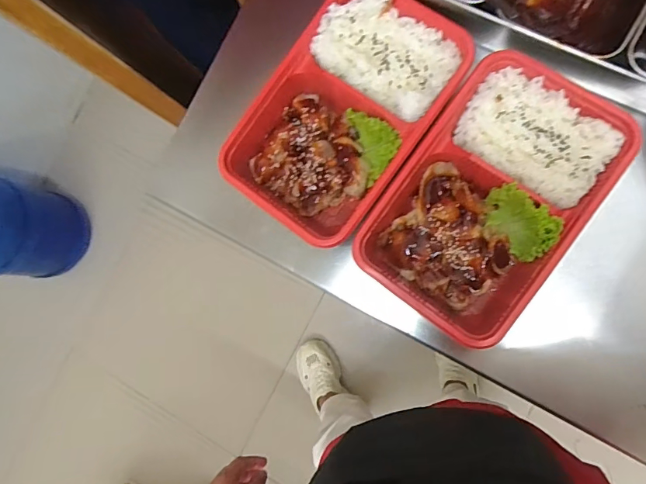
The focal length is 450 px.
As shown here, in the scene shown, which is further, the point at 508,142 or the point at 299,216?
the point at 299,216

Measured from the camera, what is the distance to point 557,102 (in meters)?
0.348

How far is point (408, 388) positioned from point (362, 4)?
3.330 ft

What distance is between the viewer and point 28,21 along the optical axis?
107.5 cm

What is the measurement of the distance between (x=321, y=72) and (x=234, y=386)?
1543 millimetres

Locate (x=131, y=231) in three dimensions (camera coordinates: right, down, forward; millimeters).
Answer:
(-633, -35, 1523)

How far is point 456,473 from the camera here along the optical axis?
1.079ft

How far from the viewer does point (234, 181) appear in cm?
39.7

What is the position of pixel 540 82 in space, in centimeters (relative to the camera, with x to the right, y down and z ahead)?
(17.7, -12.9, 35.1)

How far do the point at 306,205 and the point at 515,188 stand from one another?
0.181 m

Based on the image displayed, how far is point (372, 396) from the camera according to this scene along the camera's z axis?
3.916 feet

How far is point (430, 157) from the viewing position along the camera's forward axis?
1.206 feet

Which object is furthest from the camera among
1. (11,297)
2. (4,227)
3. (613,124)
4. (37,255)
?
(11,297)

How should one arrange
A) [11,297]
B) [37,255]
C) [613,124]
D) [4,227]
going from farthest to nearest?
[11,297], [37,255], [4,227], [613,124]

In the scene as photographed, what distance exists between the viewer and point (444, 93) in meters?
0.368

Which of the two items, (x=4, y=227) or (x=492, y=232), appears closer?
(x=492, y=232)

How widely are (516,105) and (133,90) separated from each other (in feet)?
4.271

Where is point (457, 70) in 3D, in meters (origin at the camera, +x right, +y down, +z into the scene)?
(0.114, -0.144, 0.369)

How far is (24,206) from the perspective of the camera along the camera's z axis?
3.887 ft

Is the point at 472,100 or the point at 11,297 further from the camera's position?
the point at 11,297

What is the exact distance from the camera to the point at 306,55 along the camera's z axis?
0.399 meters

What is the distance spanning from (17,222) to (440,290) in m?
1.173

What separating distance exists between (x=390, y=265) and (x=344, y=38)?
20.5 centimetres
